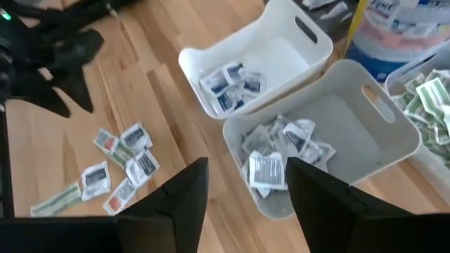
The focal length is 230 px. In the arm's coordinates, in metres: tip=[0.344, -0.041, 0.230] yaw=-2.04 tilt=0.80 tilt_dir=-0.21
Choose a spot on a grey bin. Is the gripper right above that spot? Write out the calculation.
Grey bin: at (351, 133)
Where the gripper would land: (279, 203)
Error right in the image ~ 0.111 m
Error up in the image ~ 0.095 m
Image right, in the arm's axes = (cos(yaw), sin(yaw)) = (cos(-2.04), sin(-2.04)) = (-0.452, -0.892)
Image up, in the arm's axes = (-sin(yaw), cos(yaw)) = (0.892, -0.452)
Move = error right * image right + error up * image up = 0.111 * (-0.452, -0.892) + 0.095 * (0.892, -0.452) = (0.035, -0.142) m
Target = tip + move = (0.344, -0.041) + (0.035, -0.142) = (0.379, -0.183) m
Length of the move = sqrt(0.035**2 + (-0.142)**2) = 0.146 m
Lined up (within 0.02 m)? 0.146 >= 0.02, so no
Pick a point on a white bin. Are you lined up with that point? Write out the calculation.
White bin: at (264, 56)
Where the gripper would land: (279, 203)
Error right in the image ~ -0.005 m
Error up in the image ~ 0.250 m
Image right, in the arm's axes = (cos(yaw), sin(yaw)) = (cos(-2.04), sin(-2.04)) = (-0.452, -0.892)
Image up, in the arm's axes = (-sin(yaw), cos(yaw)) = (0.892, -0.452)
Move = error right * image right + error up * image up = -0.005 * (-0.452, -0.892) + 0.250 * (0.892, -0.452) = (0.225, -0.109) m
Target = tip + move = (0.344, -0.041) + (0.225, -0.109) = (0.569, -0.150) m
Length of the move = sqrt(0.225**2 + (-0.109)**2) = 0.250 m
Lined up (within 0.02 m)? 0.250 >= 0.02, so no
